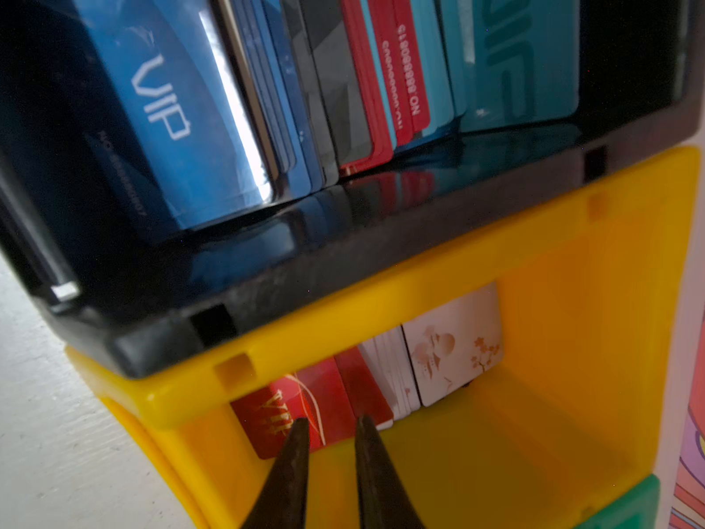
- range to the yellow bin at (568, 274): 11.5cm
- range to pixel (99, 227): 8.6cm
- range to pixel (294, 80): 9.7cm
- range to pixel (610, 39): 8.1cm
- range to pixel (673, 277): 9.2cm
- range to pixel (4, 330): 10.5cm
